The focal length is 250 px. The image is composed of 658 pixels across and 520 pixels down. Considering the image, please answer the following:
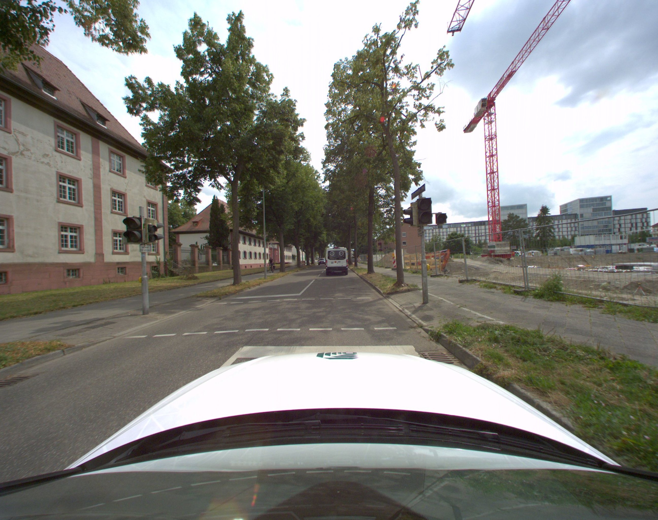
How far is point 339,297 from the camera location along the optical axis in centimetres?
968

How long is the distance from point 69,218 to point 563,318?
84.9ft

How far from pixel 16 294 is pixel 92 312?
1196 centimetres

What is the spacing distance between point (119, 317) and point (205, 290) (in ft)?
20.6

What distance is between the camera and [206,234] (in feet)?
145

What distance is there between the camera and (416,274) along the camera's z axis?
1706cm

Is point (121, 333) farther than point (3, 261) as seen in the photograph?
No

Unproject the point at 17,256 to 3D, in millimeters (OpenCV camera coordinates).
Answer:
(-18007, -99, 14017)

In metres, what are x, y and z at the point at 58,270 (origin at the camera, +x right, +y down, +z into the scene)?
(-17.87, 0.75, 15.99)

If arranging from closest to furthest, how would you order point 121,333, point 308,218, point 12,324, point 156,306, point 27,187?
1. point 121,333
2. point 12,324
3. point 156,306
4. point 27,187
5. point 308,218

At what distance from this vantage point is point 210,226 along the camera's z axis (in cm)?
3982

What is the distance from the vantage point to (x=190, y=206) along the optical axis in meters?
16.2

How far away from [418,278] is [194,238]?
140 ft

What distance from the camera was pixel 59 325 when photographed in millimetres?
6213

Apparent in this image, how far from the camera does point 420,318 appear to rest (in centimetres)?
610

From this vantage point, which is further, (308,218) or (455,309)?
(308,218)

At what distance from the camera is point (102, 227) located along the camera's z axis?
19269 mm

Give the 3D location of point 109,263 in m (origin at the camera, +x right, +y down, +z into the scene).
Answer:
(-17.88, 0.37, 19.59)

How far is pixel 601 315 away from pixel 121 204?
29301 mm

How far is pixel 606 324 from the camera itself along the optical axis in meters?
4.25

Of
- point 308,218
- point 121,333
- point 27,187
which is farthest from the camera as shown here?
point 308,218

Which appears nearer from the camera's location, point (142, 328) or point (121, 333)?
point (121, 333)

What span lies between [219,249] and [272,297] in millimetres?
32160
